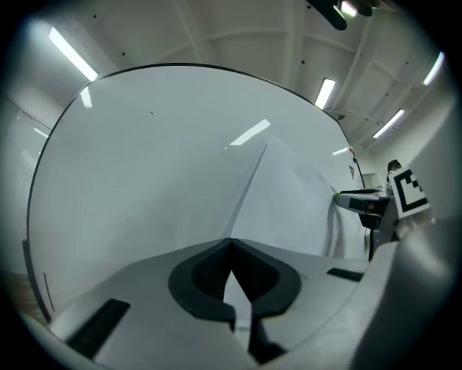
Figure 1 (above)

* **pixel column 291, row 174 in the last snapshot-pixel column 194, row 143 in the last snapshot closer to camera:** pixel column 194, row 143 in the last snapshot
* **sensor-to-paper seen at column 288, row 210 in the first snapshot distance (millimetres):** 159
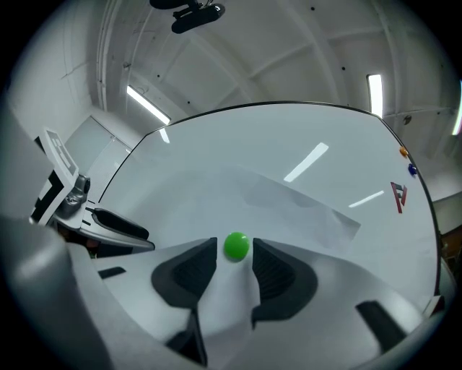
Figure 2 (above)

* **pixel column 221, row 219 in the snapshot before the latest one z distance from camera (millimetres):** 135
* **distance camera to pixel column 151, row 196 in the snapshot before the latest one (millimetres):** 120
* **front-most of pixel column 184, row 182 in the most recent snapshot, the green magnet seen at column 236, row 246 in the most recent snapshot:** green magnet seen at column 236, row 246 in the most recent snapshot
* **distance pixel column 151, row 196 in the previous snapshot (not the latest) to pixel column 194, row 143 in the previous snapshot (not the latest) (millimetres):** 97
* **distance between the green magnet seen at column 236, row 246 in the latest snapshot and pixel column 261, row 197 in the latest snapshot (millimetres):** 72
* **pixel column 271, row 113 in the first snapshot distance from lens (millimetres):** 229
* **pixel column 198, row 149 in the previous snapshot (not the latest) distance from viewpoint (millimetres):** 154
